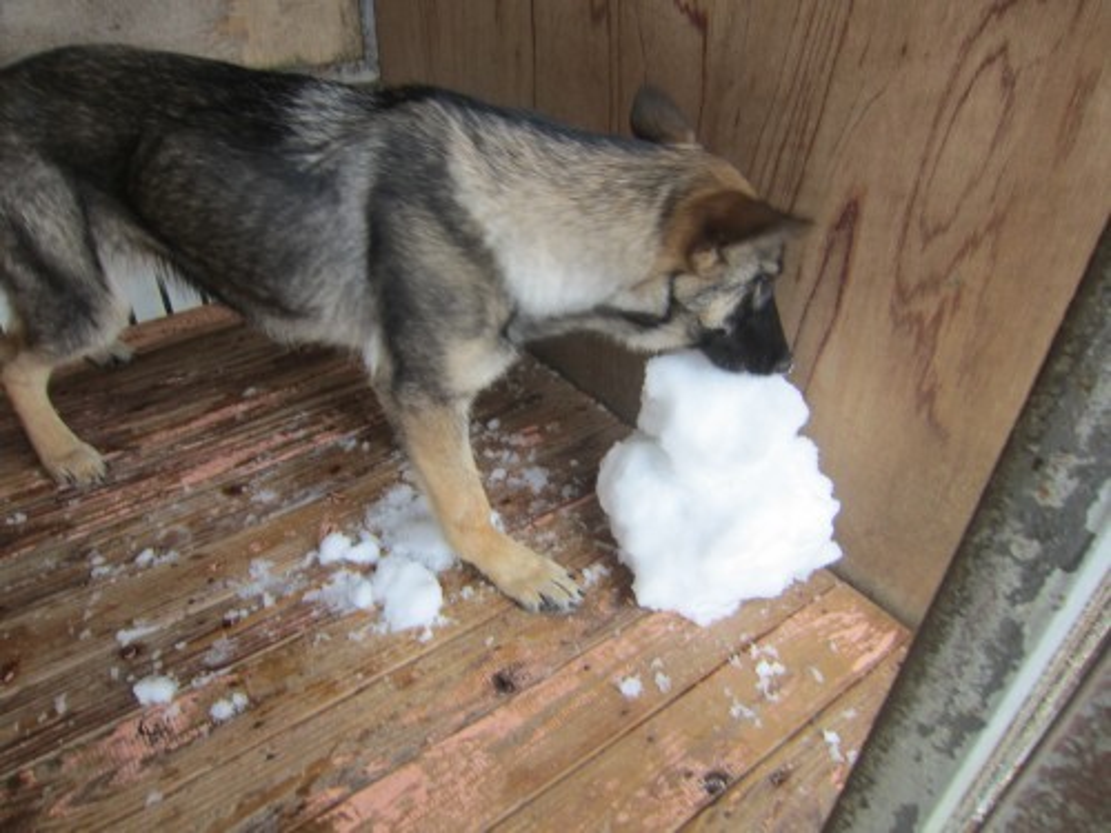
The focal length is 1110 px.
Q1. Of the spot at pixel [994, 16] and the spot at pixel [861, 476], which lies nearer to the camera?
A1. The spot at pixel [994, 16]

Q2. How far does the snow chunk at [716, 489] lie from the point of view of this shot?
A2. 107.9cm

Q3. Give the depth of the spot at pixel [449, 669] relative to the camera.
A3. 103.7cm

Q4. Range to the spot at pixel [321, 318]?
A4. 113.3cm

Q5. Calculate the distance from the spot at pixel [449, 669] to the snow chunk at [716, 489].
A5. 30.7cm

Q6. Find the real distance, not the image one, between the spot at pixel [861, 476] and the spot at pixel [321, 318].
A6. 56.2cm

